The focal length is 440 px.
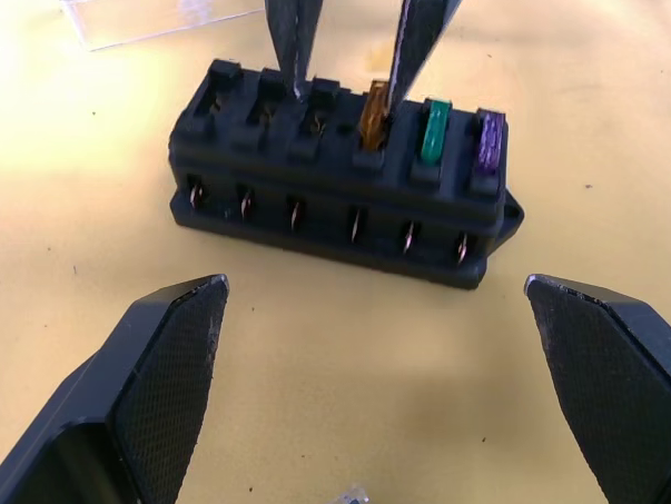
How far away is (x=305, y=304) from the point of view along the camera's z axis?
122 mm

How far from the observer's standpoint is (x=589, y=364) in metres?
0.078

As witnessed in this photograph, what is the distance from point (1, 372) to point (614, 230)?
175mm

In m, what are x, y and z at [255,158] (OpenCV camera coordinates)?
(-0.021, -0.024, 0.113)

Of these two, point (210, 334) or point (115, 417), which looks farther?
point (210, 334)

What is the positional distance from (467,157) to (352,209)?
0.033 metres

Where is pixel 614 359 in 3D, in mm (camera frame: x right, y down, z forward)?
(45, 17, 70)

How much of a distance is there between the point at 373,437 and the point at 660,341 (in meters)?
0.063

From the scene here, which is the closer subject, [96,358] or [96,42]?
[96,358]

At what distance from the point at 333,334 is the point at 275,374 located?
1.8 cm

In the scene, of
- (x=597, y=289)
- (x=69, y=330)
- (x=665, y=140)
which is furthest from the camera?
(x=665, y=140)

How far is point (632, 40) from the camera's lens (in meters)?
0.184

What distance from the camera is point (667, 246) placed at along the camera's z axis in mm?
132

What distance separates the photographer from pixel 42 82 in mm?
160

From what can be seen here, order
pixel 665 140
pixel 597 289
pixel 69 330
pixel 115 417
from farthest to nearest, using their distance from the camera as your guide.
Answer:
pixel 665 140 → pixel 69 330 → pixel 597 289 → pixel 115 417

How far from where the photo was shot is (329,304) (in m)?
0.122

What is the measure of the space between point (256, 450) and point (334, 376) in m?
0.025

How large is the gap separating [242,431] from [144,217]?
71mm

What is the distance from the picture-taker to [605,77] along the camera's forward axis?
0.172 m

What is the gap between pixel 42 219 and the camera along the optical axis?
0.428 feet

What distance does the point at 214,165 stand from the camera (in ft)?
0.382

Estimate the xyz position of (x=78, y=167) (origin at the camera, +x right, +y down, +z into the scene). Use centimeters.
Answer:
(-8.3, -2.7, 14.1)

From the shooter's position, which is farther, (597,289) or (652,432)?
(597,289)
